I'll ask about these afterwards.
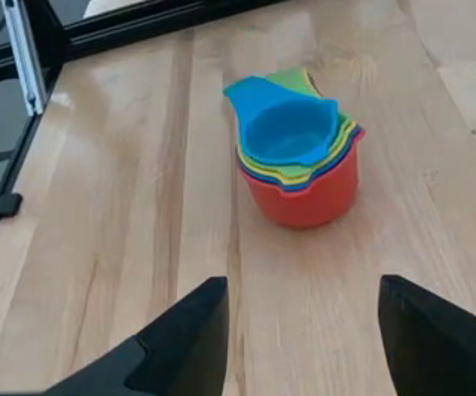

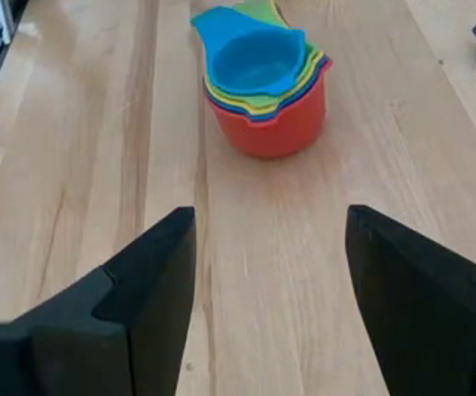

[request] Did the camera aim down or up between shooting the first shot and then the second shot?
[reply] down
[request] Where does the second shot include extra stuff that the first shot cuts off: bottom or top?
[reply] bottom
